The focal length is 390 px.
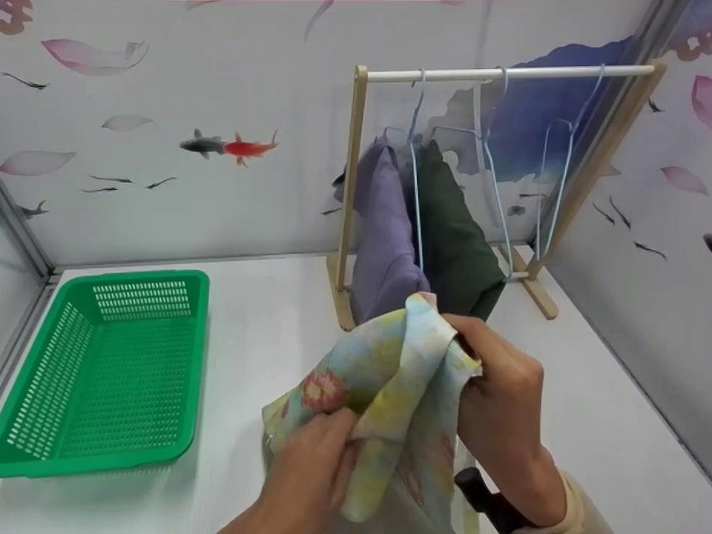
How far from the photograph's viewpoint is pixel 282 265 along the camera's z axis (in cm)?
89.0

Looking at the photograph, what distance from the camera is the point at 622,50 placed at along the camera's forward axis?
78.1 cm

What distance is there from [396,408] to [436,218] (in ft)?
1.51

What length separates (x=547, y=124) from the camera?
33.49 inches

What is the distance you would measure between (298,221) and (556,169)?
1.930 feet

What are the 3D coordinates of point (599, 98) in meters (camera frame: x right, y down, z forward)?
(0.475, -0.332, 0.843)

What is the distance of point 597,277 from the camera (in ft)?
2.99

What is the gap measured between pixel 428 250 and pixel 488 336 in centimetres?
43.6

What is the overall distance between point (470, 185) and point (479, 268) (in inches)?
14.13

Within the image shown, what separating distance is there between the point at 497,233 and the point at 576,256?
174mm

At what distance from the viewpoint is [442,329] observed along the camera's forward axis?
0.31 meters

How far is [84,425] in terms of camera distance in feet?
1.91

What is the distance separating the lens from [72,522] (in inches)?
19.65

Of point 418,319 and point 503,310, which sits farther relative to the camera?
point 503,310

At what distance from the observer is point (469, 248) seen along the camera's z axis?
64.4cm

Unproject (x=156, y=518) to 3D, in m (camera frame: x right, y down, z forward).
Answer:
(-0.276, 0.350, 0.517)

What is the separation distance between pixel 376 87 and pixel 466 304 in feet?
1.46

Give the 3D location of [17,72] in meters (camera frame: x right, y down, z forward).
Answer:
(-0.553, -0.320, 0.581)

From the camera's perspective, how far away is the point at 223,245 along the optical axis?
0.93m
